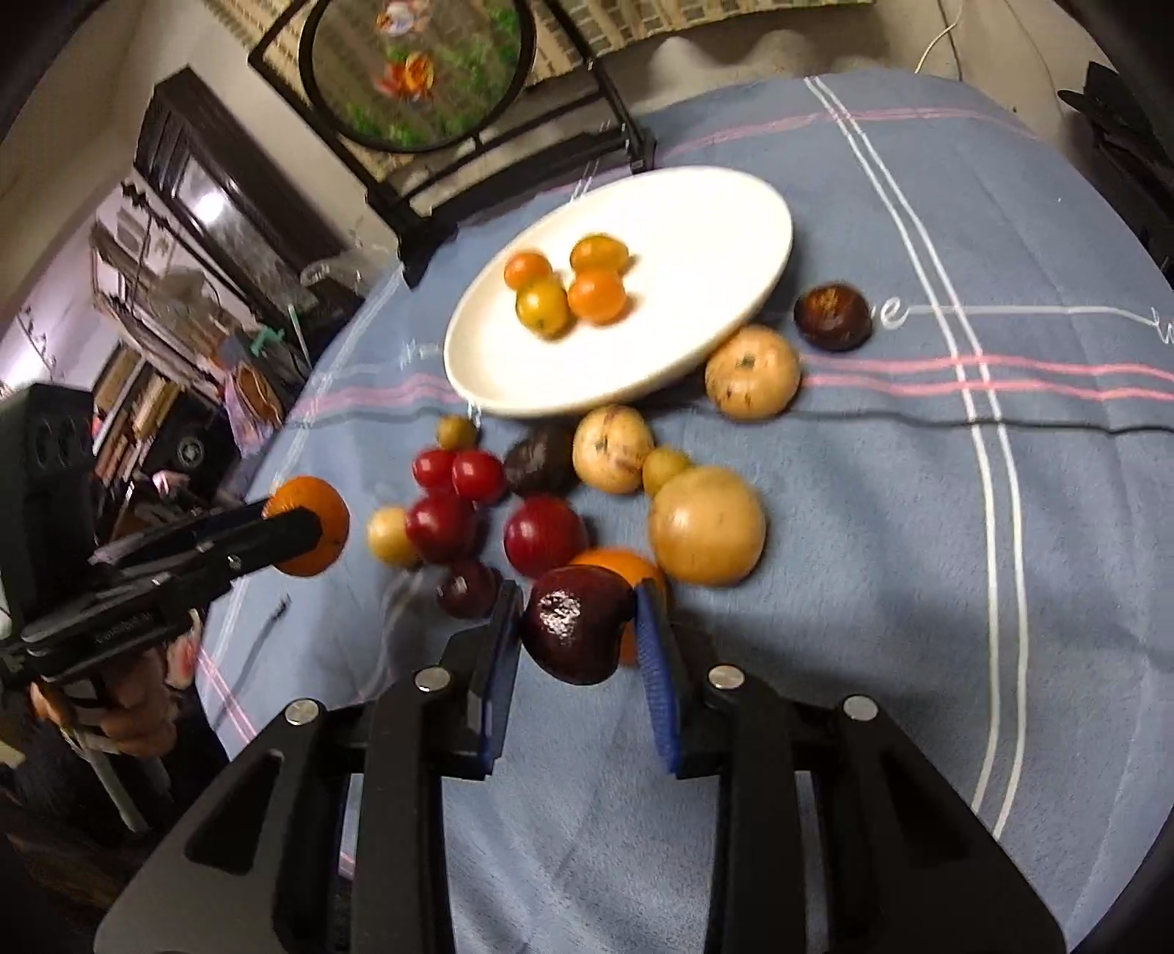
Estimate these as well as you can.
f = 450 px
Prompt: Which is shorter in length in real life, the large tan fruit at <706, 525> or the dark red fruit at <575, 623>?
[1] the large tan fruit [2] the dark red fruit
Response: [2]

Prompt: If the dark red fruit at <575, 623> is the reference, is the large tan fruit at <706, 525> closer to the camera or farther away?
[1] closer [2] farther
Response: [2]

